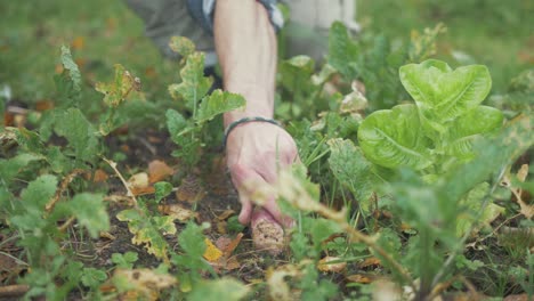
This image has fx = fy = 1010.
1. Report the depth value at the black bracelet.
The black bracelet has a depth from the camera of 132 centimeters.
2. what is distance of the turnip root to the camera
The distance from the camera to the turnip root is 122 centimeters.
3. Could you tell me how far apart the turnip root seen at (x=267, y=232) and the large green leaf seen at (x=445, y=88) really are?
The segment joining the turnip root seen at (x=267, y=232) and the large green leaf seen at (x=445, y=88) has a length of 28 centimeters.
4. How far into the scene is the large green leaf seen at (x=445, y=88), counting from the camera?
The large green leaf seen at (x=445, y=88) is at a depth of 122 centimeters.
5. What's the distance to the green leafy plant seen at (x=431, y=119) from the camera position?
From the look of it, the green leafy plant seen at (x=431, y=119) is 122 centimeters from the camera.
